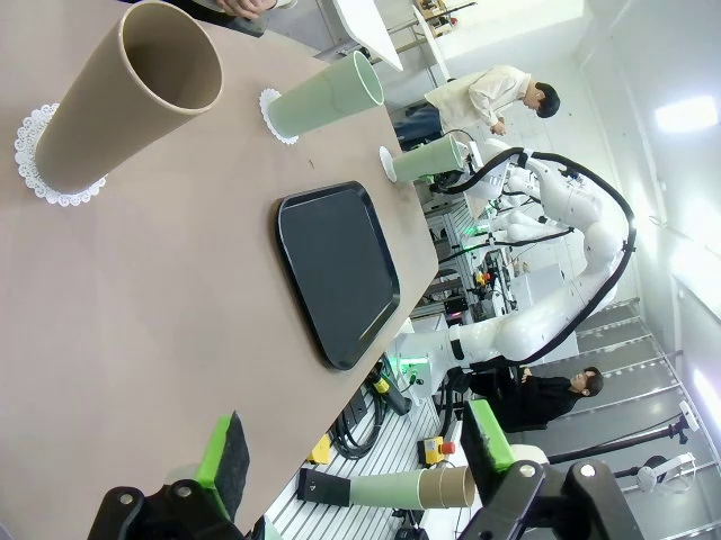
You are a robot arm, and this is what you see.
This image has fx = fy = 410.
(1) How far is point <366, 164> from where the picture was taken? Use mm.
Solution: Looks like 871 mm.
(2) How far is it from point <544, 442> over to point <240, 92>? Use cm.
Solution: 412.4 cm
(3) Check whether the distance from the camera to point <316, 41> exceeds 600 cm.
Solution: No
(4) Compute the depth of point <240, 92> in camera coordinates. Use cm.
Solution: Close to 51.7 cm.
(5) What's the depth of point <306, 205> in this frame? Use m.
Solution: Roughly 0.606 m from the viewpoint.
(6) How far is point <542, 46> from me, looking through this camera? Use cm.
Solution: That's 360.1 cm.
